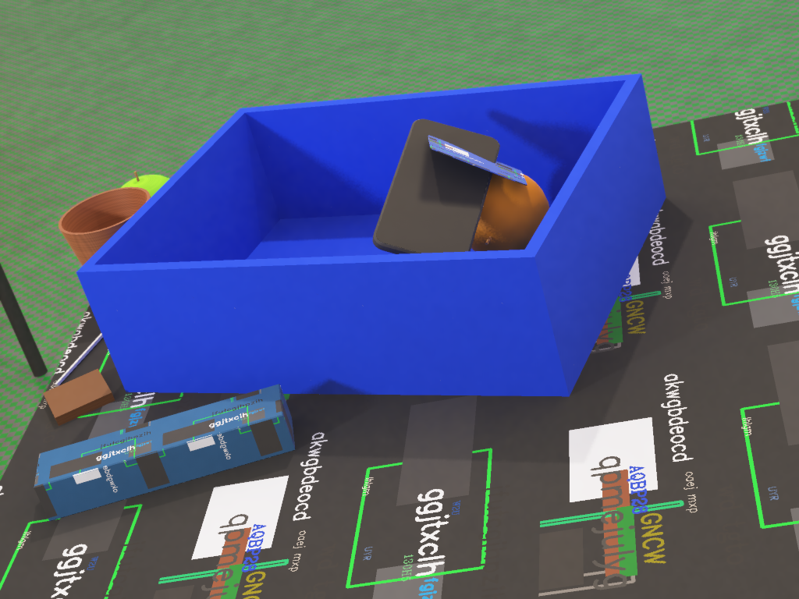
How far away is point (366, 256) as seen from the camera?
1.16 m

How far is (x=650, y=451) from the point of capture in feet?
3.49

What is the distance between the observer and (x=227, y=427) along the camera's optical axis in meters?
1.17

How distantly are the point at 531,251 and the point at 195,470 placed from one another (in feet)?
1.01

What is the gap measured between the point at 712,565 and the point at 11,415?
2174 millimetres

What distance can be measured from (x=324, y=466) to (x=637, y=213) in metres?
0.35

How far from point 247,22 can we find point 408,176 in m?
3.44

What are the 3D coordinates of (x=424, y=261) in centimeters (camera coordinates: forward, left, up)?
(112.8, -1.8, 2.7)

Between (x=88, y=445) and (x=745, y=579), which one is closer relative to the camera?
(x=745, y=579)

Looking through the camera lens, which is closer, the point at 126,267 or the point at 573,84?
the point at 126,267

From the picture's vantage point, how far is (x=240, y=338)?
124.0 cm

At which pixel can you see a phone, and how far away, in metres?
(435,193), 1.277 metres

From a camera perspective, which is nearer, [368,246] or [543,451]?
[543,451]

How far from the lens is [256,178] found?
1499 millimetres

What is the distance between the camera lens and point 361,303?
1172mm

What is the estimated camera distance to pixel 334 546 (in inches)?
41.91

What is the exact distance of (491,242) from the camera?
1306 millimetres

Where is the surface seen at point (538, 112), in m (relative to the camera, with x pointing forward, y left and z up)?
(1.362, -0.122, 0.164)
